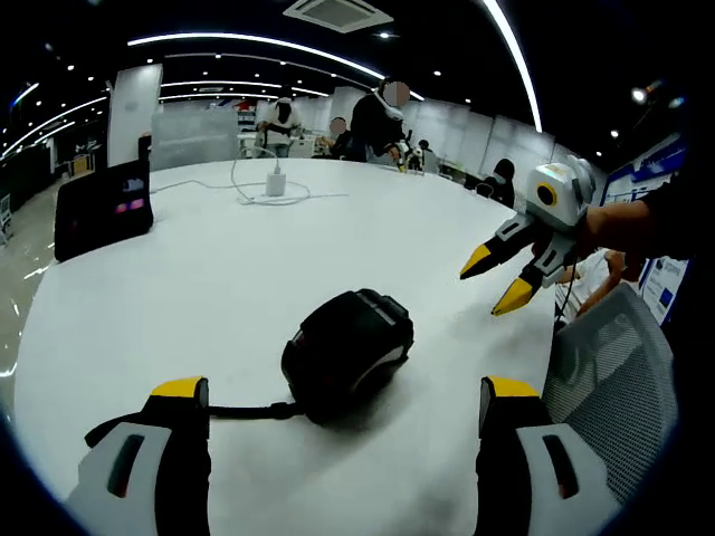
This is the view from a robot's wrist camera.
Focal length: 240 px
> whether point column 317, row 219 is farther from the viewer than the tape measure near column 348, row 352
yes
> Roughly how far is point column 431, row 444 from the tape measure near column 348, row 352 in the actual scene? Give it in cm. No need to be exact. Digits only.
11
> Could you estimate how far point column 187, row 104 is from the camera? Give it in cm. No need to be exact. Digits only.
363
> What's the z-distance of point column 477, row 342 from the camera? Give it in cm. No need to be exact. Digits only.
24
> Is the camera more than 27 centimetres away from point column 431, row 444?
no
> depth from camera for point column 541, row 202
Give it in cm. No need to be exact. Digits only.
20
